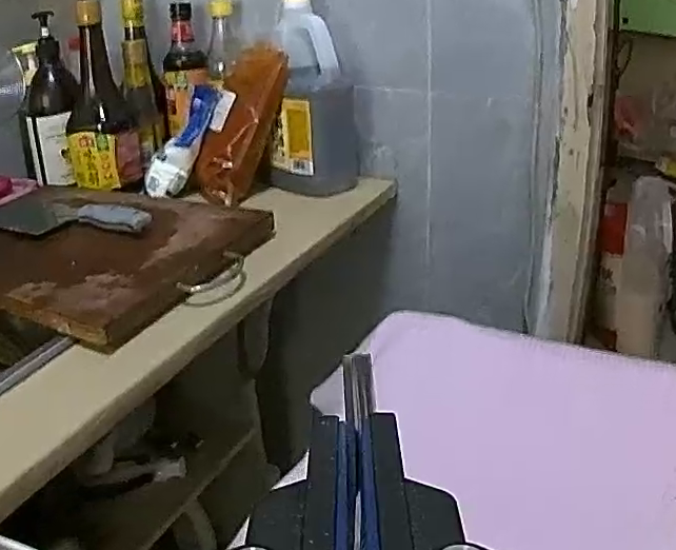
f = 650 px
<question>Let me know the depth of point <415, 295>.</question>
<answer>35.5 inches</answer>
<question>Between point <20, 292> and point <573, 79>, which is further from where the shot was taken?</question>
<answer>Point <573, 79></answer>
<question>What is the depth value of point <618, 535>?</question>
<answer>12.3 inches</answer>
